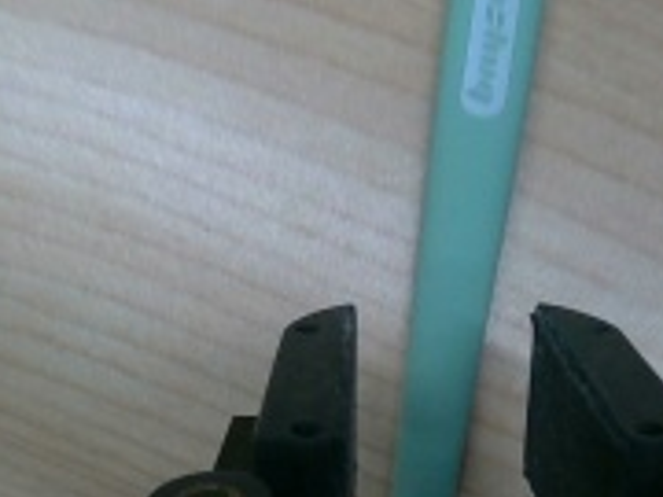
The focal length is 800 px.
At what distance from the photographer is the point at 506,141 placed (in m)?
0.13

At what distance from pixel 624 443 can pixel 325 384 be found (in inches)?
1.17

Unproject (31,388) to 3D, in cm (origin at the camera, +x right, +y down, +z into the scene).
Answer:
(-4.8, 2.3, 13.0)

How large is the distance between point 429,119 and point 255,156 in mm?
29

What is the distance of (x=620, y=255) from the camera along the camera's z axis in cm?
12.8

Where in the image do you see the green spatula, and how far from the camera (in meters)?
(465, 230), 0.127 meters

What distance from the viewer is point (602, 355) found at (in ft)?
0.28

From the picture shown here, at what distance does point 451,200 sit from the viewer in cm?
12.7

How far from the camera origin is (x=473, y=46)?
0.428 feet

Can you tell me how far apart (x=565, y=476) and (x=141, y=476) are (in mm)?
71

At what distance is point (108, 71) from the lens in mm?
138

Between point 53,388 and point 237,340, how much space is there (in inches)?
1.20

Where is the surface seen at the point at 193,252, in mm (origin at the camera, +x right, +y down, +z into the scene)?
(-22, 1, 132)

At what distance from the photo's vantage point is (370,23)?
13.7cm

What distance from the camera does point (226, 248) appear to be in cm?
13.2
